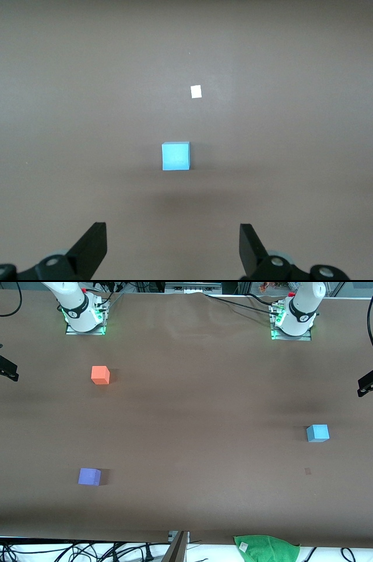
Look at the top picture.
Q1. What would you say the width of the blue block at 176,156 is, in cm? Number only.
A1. 6.3

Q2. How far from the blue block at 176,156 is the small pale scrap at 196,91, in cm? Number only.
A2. 17.0

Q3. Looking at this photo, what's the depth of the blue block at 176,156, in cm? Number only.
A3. 51.0

